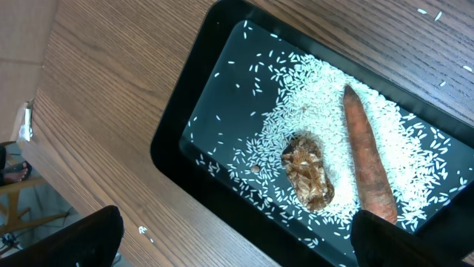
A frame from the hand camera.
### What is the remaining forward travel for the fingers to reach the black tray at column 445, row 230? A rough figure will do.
7 cm

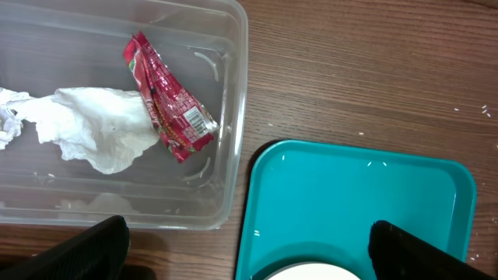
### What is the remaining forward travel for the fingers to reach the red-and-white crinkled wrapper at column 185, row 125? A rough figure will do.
19 cm

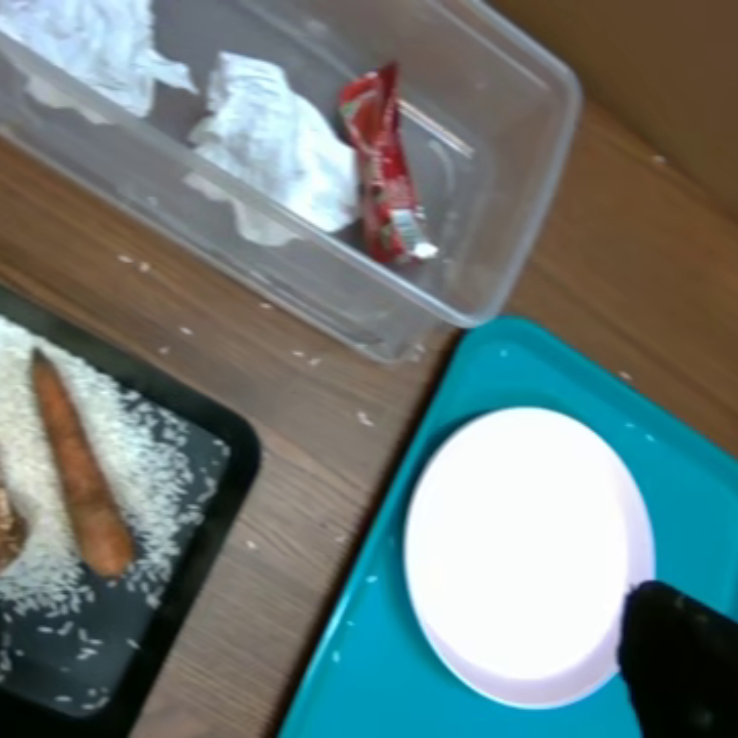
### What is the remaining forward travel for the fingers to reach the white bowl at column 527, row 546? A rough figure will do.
28 cm

